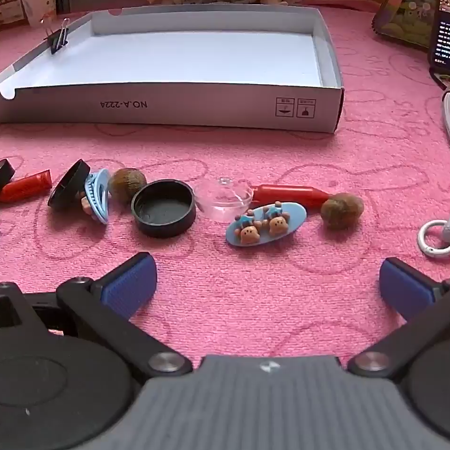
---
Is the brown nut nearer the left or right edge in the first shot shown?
right

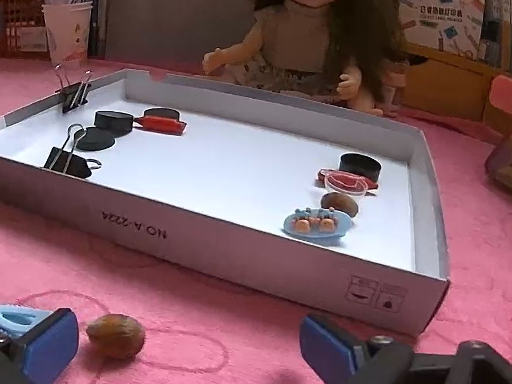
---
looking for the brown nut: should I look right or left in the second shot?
left

